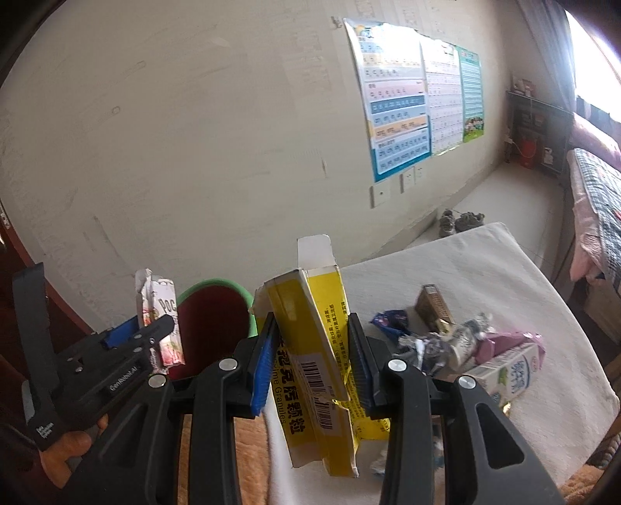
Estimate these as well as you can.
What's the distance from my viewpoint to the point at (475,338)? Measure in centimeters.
24.4 centimeters.
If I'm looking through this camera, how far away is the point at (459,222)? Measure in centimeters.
Estimated at 104.3 centimeters.
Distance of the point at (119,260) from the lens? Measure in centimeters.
The camera is 43.9 centimeters from the point at (119,260).
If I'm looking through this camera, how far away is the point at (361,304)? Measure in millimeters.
380 millimeters.
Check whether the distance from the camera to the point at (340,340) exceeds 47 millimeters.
Yes
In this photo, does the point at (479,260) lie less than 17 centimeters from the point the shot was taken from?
No
